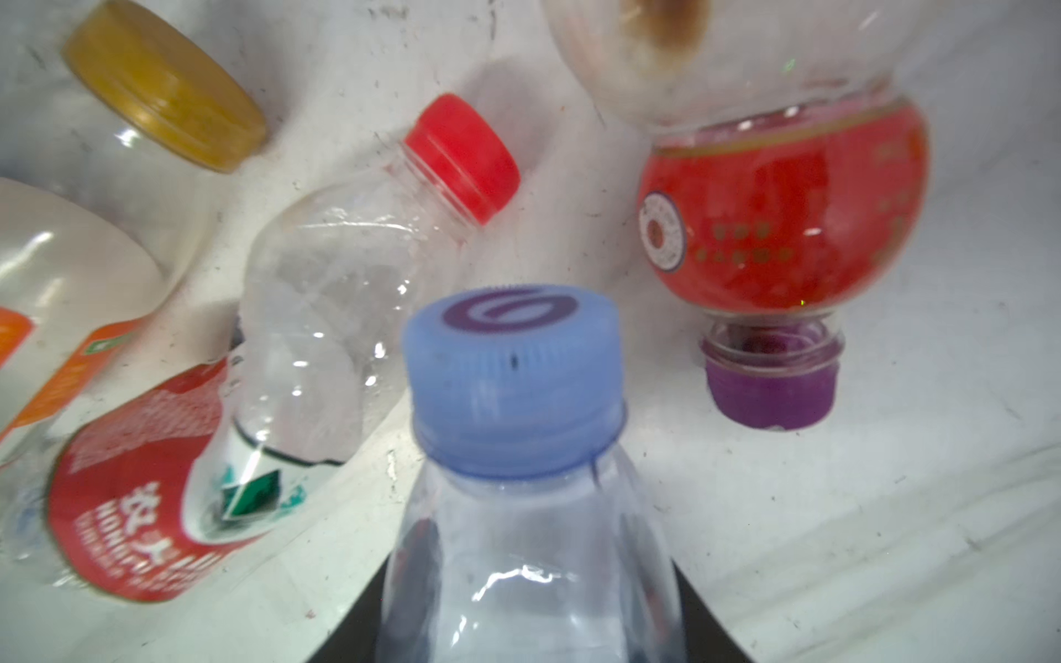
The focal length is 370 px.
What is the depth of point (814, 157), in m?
0.068
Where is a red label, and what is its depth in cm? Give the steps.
Pixel: (779, 217)
Opposite edges: (773, 132), (808, 307)
Apparent size = sqrt((808 - 773)**2 + (307 - 132)**2) = 178 px
Physical size ~ 3.3 cm
Distance from the camera = focal length * physical size / apparent size = 370 * 3.3 / 178 = 6.9 cm
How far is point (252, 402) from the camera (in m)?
0.086
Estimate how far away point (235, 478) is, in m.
0.085
